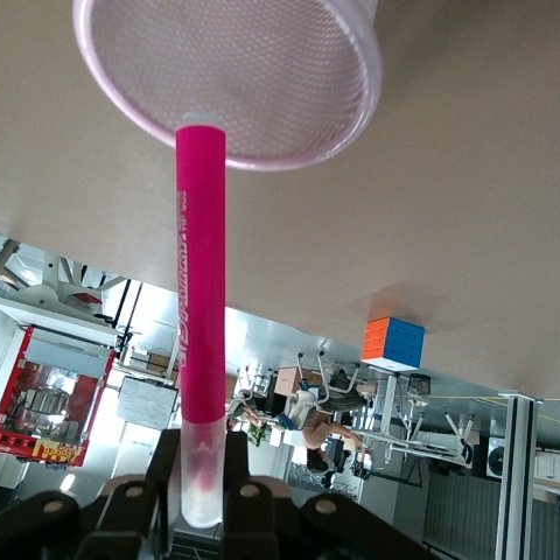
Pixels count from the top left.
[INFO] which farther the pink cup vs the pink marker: the pink cup
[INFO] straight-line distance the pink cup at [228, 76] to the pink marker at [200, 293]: 9.4cm
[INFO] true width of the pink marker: 1.4cm
